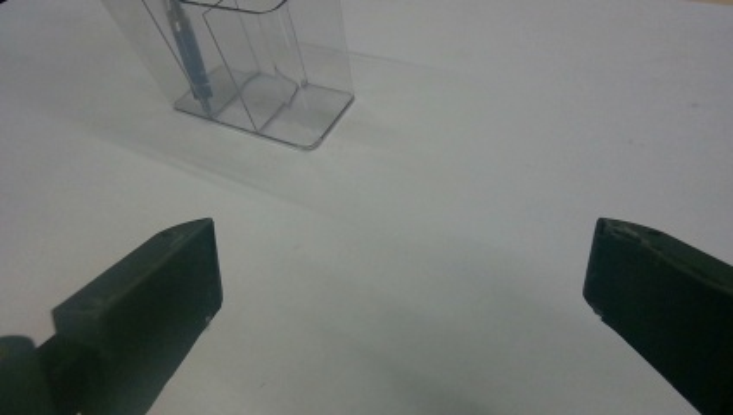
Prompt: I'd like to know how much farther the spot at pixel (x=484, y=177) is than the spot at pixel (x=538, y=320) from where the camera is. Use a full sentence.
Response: In this image, the spot at pixel (x=484, y=177) is behind the spot at pixel (x=538, y=320) by roughly 0.048 meters.

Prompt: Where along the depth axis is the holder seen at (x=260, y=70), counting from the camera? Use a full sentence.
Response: The depth at the holder seen at (x=260, y=70) is 0.196 meters.

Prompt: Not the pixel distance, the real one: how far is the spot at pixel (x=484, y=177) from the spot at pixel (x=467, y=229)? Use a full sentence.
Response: Taking depth into account, the spot at pixel (x=484, y=177) and the spot at pixel (x=467, y=229) are 0.036 meters apart.

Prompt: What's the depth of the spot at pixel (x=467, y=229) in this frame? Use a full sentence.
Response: The spot at pixel (x=467, y=229) lies at roughly 0.188 meters from the camera.

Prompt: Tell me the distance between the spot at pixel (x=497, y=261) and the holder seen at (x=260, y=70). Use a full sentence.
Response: The direct distance between the spot at pixel (x=497, y=261) and the holder seen at (x=260, y=70) works out to 0.153 meters.

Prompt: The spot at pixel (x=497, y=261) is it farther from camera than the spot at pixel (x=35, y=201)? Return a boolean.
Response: False

